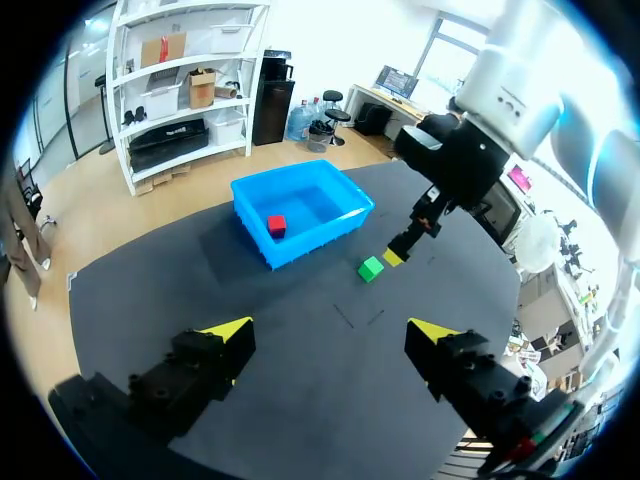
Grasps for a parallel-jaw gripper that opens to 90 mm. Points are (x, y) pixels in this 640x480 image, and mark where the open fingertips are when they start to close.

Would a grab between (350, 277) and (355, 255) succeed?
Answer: No

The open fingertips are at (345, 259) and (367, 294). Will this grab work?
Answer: No

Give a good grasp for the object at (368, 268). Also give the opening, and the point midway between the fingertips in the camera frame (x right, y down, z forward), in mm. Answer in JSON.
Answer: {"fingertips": [[366, 291], [369, 253]], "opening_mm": 85, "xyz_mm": [70, 49, 379]}

